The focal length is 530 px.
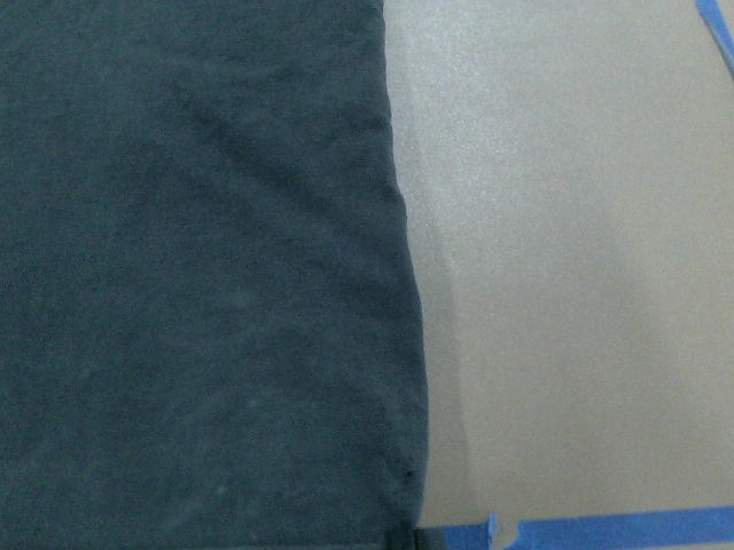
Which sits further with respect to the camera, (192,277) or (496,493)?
(192,277)

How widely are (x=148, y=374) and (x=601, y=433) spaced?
15.2 centimetres

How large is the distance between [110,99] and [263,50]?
0.07 metres

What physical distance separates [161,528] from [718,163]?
0.24 metres

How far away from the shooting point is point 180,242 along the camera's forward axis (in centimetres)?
19.7

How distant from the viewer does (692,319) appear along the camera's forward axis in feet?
0.61

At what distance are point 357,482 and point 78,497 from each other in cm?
8.7

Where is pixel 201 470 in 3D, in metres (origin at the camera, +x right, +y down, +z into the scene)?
(-0.053, 0.062, 0.167)

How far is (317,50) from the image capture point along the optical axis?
0.23m

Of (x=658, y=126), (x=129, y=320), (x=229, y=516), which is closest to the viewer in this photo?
(x=229, y=516)

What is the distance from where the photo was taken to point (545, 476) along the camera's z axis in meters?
0.17

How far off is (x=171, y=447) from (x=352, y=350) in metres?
0.07

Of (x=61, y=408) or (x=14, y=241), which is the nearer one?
(x=61, y=408)

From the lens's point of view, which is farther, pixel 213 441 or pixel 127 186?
pixel 127 186

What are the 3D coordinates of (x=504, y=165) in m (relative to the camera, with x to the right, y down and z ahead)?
(0.054, -0.043, 0.211)

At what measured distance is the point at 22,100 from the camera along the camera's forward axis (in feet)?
0.73

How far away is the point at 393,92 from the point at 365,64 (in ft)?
0.06

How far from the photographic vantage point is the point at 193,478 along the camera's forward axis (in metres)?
0.17

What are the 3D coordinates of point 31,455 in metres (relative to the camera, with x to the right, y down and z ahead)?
(-0.109, 0.059, 0.170)

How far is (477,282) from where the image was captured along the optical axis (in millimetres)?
193

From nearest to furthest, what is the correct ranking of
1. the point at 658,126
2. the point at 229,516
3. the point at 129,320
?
the point at 229,516, the point at 129,320, the point at 658,126

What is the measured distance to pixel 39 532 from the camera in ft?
0.53

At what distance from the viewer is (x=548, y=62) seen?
23.0 centimetres
